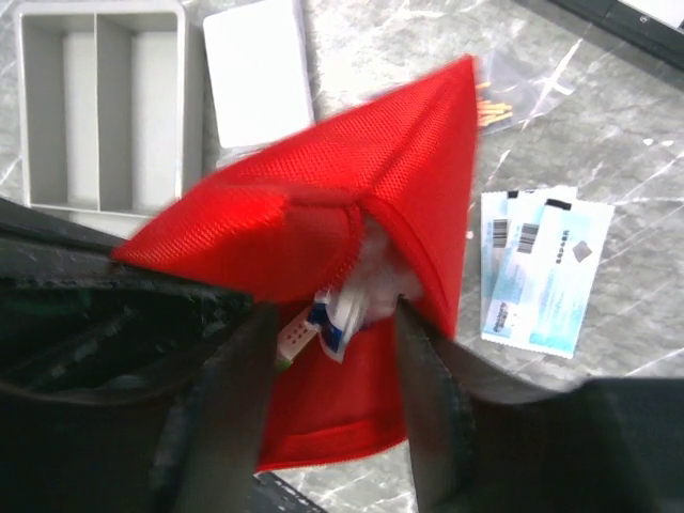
Q: how far is the hand from the red pouch at the finger tips
Answer in centimetres. A rough figure will do.
A: 7
